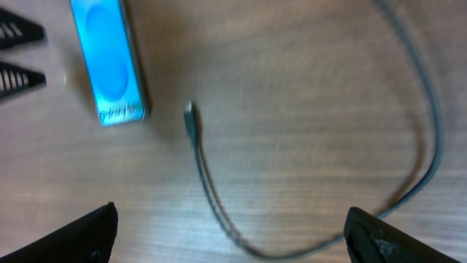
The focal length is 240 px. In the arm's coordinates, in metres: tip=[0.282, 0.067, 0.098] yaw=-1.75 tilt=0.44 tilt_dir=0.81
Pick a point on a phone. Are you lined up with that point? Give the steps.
Phone: pixel (101, 19)
Where the gripper would land: (280, 149)
Gap right in the picture ≈ -0.182 m
Gap up in the picture ≈ 0.116 m
Picture right, in the arm's axes = (cos(yaw), sin(yaw)) = (cos(-1.75), sin(-1.75)) = (-0.178, -0.984)
Picture up, in the arm's axes = (-sin(yaw), cos(yaw)) = (0.984, -0.178)
Move = gap right × picture right + gap up × picture up = -0.182 × (-0.178, -0.984) + 0.116 × (0.984, -0.178) = (0.147, 0.158) m
New position = tip + move = (0.282, 0.067) + (0.147, 0.158) = (0.429, 0.225) m
Length of the move = √(0.147² + 0.158²) = 0.216 m
Lined up (within 0.02 m)? 0.216 ≥ 0.02, so no
